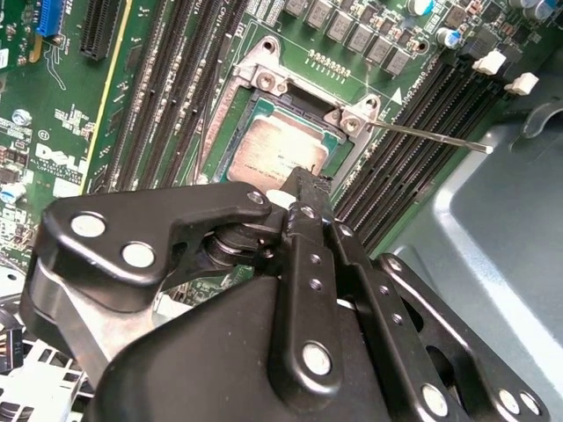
Which one is less deep in the scene, the surface at (549, 128) or the surface at (557, 355)?
=> the surface at (557, 355)
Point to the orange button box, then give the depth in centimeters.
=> not in this picture
How much farther away does the surface at (113, 69) sit than the surface at (185, 232)? A rough figure will do.
=> approx. 4 centimeters
Can the camera see the cpu right now? (yes/no)
=> yes
